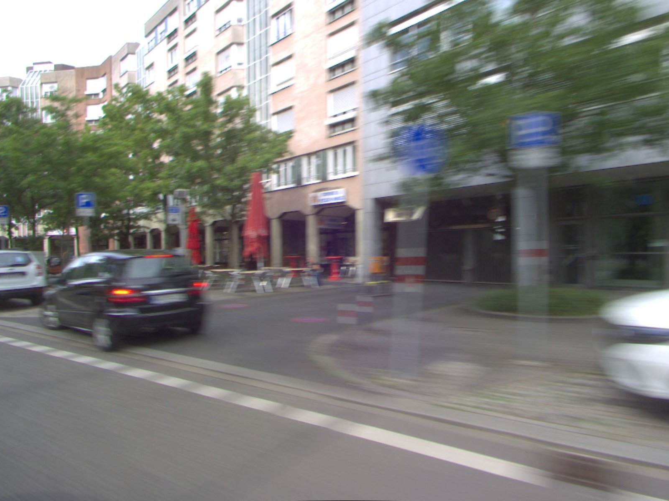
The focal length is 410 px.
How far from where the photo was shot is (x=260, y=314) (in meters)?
10.2

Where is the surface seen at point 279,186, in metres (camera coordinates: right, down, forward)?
(-3.26, -3.69, 24.87)

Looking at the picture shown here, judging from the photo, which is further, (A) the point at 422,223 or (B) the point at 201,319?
(A) the point at 422,223

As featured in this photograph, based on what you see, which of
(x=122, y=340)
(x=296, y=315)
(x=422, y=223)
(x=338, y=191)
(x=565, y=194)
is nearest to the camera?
(x=122, y=340)

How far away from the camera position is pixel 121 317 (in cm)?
647

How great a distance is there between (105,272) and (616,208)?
18173 millimetres

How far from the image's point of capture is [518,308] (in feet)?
28.9

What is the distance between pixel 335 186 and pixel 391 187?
11.8ft

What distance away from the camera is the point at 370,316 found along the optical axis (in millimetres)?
9645

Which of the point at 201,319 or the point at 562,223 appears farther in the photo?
the point at 562,223

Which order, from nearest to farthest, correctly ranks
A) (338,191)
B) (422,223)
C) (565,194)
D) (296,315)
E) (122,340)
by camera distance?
(122,340) < (296,315) < (565,194) < (338,191) < (422,223)

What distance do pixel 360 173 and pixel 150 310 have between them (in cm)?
1377

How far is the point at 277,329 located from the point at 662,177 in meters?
13.1

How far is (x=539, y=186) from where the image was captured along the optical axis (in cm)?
953

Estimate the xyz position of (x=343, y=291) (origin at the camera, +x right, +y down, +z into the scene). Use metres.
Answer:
(0.33, 1.50, 15.68)

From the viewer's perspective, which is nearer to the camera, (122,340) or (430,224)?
(122,340)

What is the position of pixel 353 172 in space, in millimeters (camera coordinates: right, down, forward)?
(931, -3682, 20062)

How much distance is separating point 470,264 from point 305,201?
9.06 m

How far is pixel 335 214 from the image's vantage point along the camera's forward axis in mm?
22127

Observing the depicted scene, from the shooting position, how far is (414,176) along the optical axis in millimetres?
4727

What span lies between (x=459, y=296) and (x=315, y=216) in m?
9.88

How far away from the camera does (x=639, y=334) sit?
11.7 ft

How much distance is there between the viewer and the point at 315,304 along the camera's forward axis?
39.1 ft
